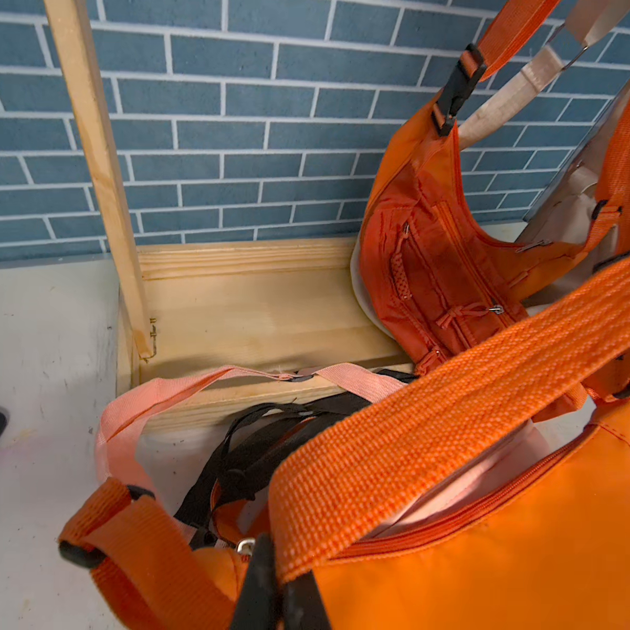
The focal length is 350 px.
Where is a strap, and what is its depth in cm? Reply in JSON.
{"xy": [370, 464], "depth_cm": 9.5}
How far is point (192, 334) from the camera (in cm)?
45.0
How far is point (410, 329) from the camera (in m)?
0.424
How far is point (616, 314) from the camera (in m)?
0.129
